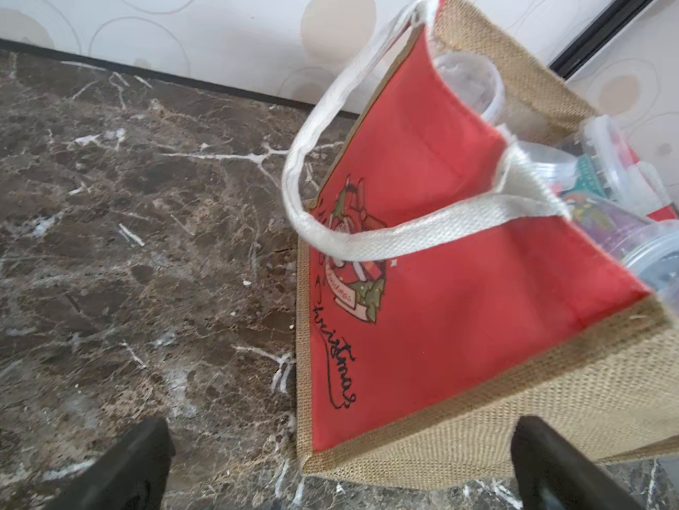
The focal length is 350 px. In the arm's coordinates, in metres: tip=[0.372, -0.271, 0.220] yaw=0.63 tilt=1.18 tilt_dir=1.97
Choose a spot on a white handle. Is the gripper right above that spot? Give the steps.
White handle: at (384, 241)
Where the gripper would land: (197, 491)
Offset right in the picture ≈ 0.033 m
Offset up in the picture ≈ 0.085 m
Picture right, in the arm's axes = (cos(yaw), sin(yaw)) = (cos(0.63), sin(0.63)) = (0.808, 0.589)
Picture up, in the arm's axes = (-sin(yaw), cos(yaw)) = (-0.589, 0.808)
Move = offset right × picture right + offset up × picture up = 0.033 × (0.808, 0.589) + 0.085 × (-0.589, 0.808) = (-0.023, 0.088) m
Goal = tip + move = (0.372, -0.271) + (-0.023, 0.088) = (0.349, -0.183) m
Distance to move = √((-0.023)² + 0.088²) = 0.091 m
Lined up (within 0.02 m)? 0.091 ≥ 0.02, so no
